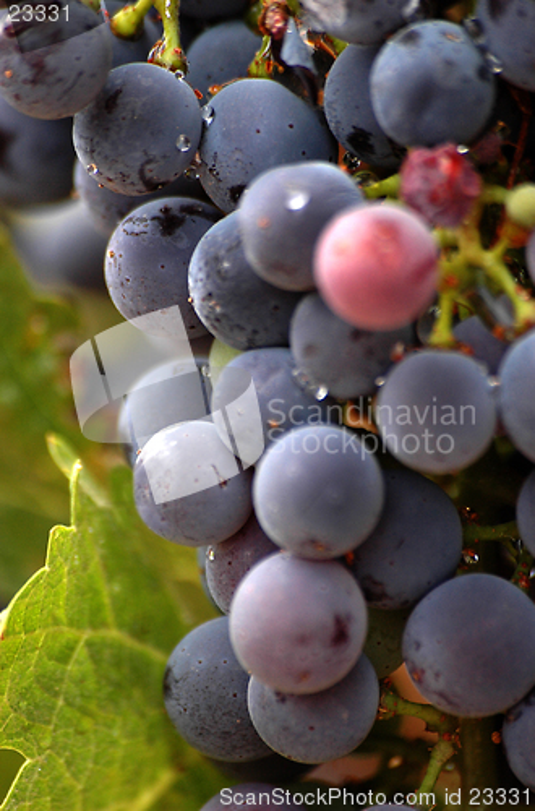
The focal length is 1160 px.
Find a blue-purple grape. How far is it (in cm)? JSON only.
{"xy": [211, 695], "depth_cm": 14.2}
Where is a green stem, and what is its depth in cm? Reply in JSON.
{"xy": [415, 712], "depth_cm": 13.6}
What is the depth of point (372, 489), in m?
0.116
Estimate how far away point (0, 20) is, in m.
0.117
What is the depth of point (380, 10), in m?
0.114
